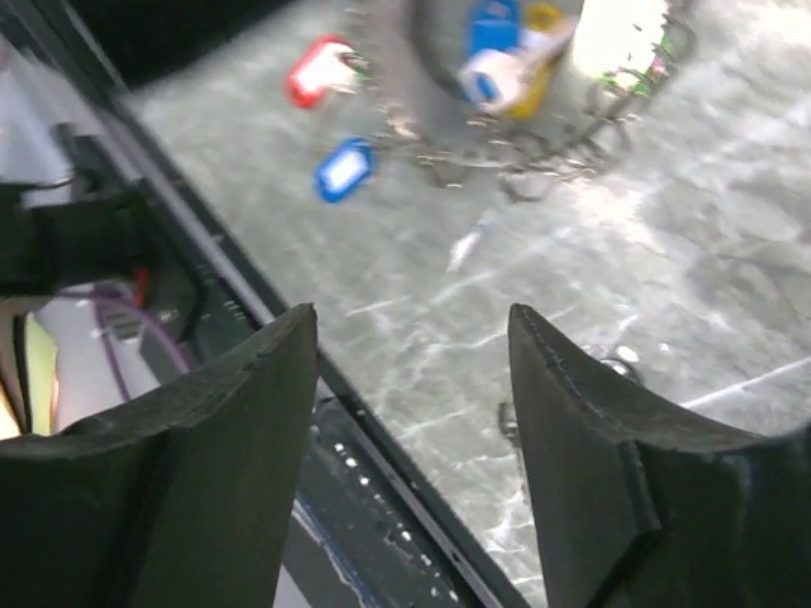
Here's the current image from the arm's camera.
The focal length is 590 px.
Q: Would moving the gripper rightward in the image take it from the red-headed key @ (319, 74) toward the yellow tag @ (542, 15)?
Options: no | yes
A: yes
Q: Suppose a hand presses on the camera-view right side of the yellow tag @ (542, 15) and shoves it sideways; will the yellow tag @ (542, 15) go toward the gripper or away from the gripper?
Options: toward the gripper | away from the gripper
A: toward the gripper
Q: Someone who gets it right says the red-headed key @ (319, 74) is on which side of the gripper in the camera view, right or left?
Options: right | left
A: left
